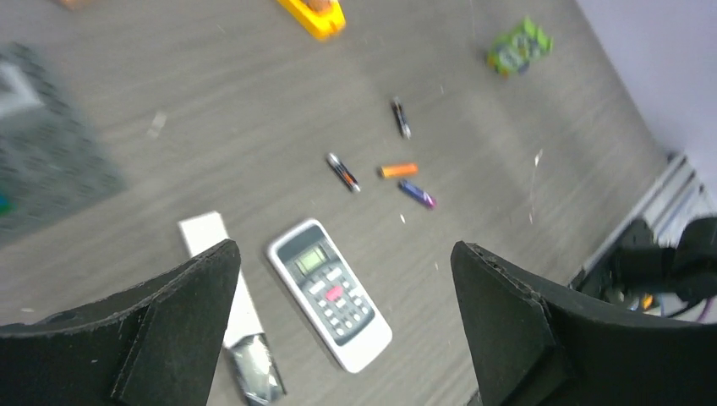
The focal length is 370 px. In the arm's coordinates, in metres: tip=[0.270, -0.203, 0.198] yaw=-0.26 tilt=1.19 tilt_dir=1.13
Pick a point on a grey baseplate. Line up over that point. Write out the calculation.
Grey baseplate: at (42, 144)
Going straight down, the gripper lands at: (269, 280)
Offset right in the image ≈ -0.170 m
Offset up in the image ≈ 0.090 m
Image right, in the arm's axes = (cos(yaw), sin(yaw)) = (cos(-0.26), sin(-0.26)) = (0.966, -0.257)
Image up, in the arm's axes = (-sin(yaw), cos(yaw)) = (0.257, 0.966)
Move = offset right * image right + offset up * image up = -0.170 * (0.966, -0.257) + 0.090 * (0.257, 0.966) = (-0.141, 0.131) m
Target = tip + move = (0.270, -0.203) + (-0.141, 0.131) = (0.129, -0.072) m
Distance to move = sqrt((-0.141)^2 + 0.131^2) = 0.192 m
Lined up before the move (within 0.02 m)? 0.192 >= 0.02, so no
